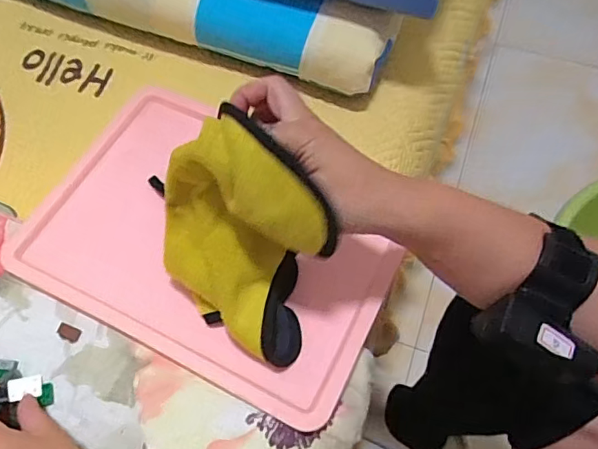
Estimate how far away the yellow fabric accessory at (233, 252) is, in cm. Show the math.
Edge pixels: (148, 179), (301, 339)
Real span ≈ 15.3 cm
Span in pixels = sqrt((301 - 148)^2 + (339 - 179)^2) = 221 px
Focal length ≈ 500 px
Distance = focal length * real span / span in pixels = 500 * 15.3 / 221 = 34.6 cm
